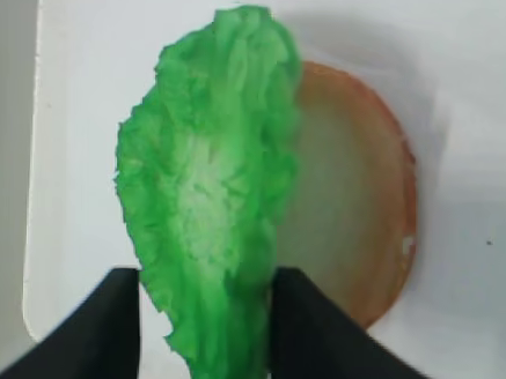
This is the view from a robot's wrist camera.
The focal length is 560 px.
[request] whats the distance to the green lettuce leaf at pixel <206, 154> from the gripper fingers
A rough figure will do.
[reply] 3 cm.
